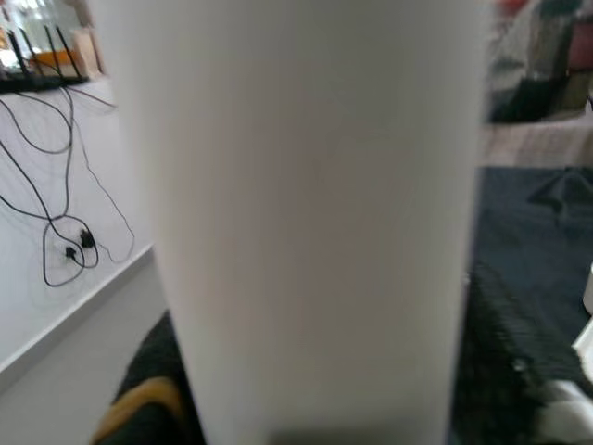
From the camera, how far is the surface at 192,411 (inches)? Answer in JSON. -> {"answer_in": 2.5}
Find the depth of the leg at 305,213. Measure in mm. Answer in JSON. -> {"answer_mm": 54}
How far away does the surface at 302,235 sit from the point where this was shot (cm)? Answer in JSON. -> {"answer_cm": 5.5}
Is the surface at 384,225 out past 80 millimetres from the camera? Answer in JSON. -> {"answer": false}
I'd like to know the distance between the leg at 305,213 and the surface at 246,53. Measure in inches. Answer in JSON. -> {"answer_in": 0.9}
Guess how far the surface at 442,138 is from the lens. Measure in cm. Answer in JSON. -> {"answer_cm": 5.2}
